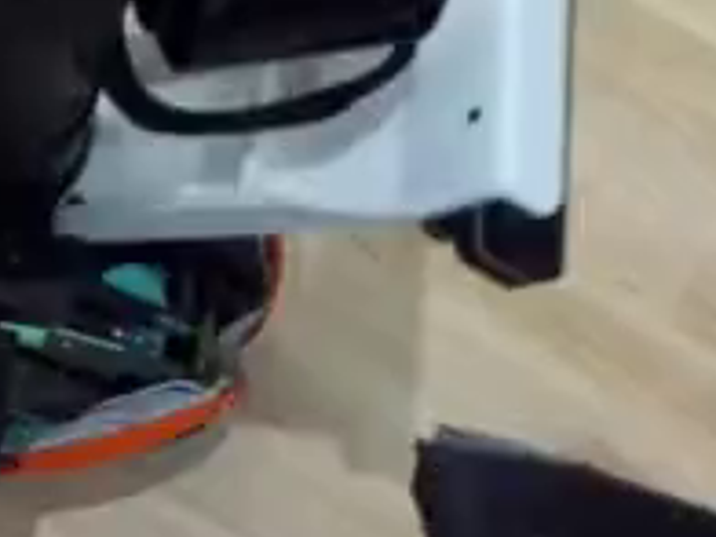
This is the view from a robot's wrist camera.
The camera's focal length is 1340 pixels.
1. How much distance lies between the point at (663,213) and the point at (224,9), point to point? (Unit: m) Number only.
0.39
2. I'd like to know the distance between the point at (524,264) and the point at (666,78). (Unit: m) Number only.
0.36
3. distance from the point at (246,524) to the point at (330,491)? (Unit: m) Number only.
0.04
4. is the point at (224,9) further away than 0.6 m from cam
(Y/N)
N
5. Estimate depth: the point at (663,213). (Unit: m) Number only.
0.64
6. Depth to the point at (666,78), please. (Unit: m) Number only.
0.66
